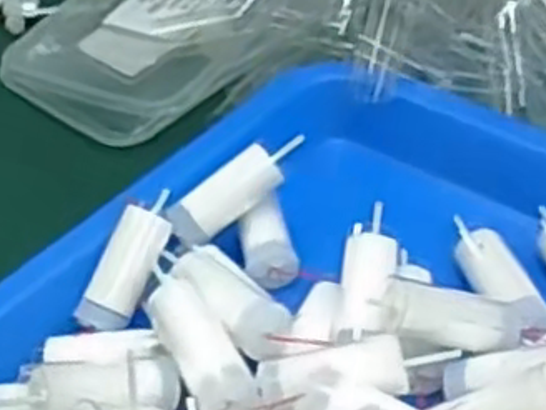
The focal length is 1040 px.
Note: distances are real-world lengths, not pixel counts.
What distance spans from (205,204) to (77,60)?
0.167m

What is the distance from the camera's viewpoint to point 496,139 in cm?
45.4

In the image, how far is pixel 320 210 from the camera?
48.7 centimetres

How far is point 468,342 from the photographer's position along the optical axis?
1.198 ft

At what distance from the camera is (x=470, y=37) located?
0.479m

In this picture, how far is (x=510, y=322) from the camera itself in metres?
0.372

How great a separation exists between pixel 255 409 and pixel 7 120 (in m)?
0.214

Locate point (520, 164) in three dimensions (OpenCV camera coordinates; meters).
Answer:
(0.106, -0.018, 0.451)

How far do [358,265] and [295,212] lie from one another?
0.351ft

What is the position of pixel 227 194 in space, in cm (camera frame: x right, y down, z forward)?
(-1.9, -0.4, 42.0)

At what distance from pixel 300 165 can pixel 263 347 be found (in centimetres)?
13.8

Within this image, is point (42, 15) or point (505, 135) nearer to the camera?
point (505, 135)

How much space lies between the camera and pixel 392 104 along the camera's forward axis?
0.468 meters

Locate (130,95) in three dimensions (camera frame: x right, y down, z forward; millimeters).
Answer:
(-71, -54, 514)

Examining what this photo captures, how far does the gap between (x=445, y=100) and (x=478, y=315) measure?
0.127 metres

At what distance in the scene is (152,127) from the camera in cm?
50.5

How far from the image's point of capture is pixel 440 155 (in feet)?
1.528

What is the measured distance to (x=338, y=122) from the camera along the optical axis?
475mm

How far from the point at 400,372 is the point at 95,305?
4.79 inches
